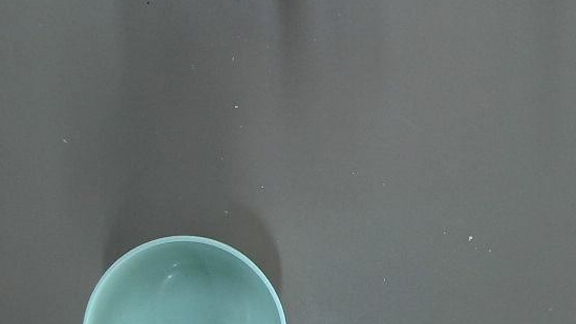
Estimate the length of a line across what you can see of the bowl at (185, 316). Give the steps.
Real span: about 13.2 cm
Edges: (85, 315), (283, 315)
Span in pixels = 283 - 85 = 198 px
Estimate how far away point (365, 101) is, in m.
0.368
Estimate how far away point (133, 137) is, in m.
0.374
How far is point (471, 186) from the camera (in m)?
0.366
